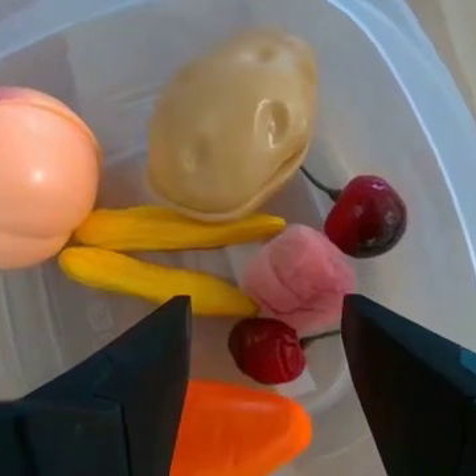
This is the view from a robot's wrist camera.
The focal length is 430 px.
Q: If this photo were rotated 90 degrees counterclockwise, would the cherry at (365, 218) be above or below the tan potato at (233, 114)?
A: Above
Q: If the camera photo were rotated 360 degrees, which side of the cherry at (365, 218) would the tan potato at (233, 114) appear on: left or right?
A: Left
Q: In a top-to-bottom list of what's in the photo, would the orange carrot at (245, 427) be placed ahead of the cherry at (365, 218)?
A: No
